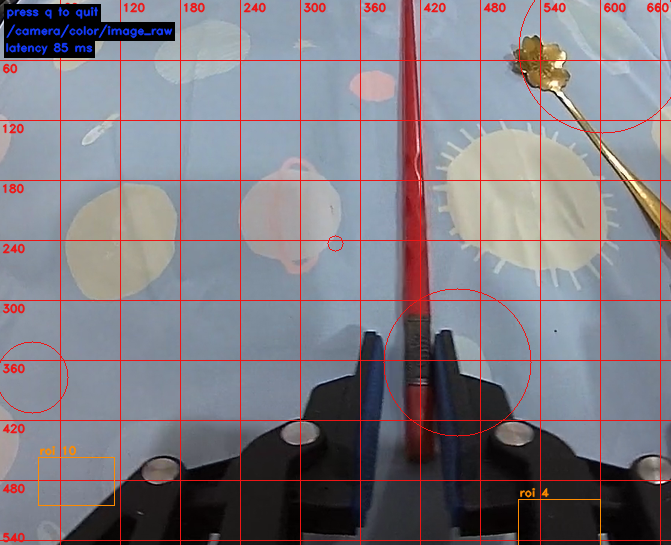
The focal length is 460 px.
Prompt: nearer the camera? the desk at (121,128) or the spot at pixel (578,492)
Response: The spot at pixel (578,492) is the nearer one.

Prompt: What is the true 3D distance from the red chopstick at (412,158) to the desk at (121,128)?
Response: About 12.3 cm.

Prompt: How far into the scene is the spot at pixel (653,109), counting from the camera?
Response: It's about 16.5 cm away.

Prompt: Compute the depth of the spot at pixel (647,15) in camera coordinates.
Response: 19.9 cm from the camera.

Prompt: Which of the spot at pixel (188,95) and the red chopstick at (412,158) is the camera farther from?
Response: I'd go with the spot at pixel (188,95).

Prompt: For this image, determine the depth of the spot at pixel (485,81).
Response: 17.6 cm from the camera.

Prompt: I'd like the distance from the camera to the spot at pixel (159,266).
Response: Maybe 14.6 cm.

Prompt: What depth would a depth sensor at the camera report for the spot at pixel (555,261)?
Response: 13.8 cm or so.

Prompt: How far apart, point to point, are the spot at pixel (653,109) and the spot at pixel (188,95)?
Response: About 21.0 cm, straight-line.

